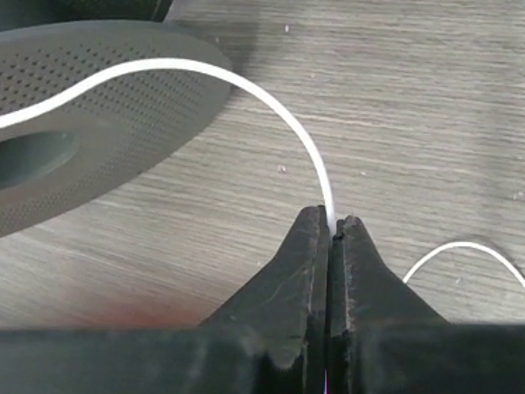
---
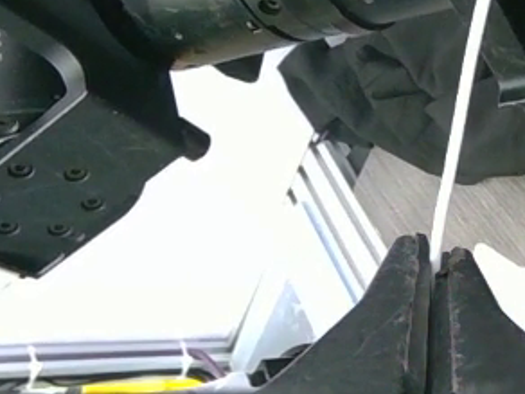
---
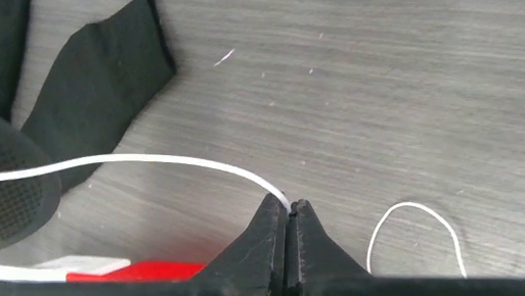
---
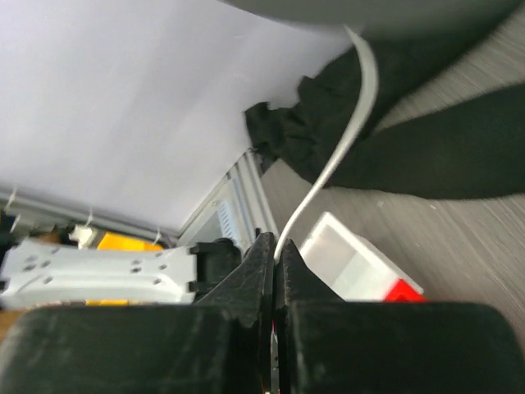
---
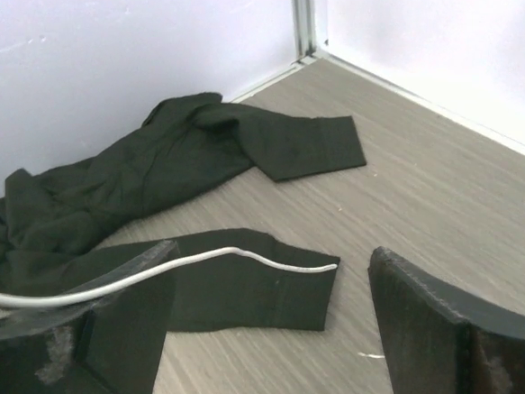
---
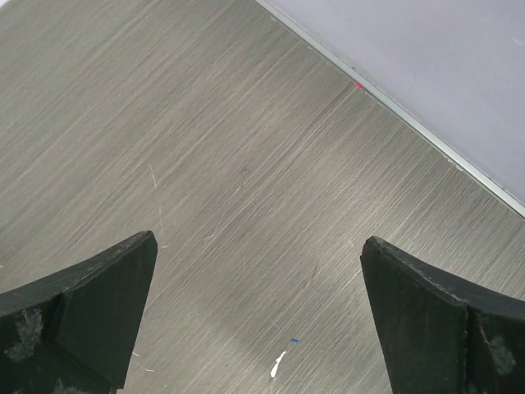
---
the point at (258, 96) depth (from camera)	16.4 inches
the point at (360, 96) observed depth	16.1 inches
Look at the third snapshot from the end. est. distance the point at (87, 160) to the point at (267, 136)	13.4 inches
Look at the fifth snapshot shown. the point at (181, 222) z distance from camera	19.2 inches
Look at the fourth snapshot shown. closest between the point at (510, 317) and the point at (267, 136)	the point at (510, 317)
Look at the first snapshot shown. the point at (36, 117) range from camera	8.9 inches
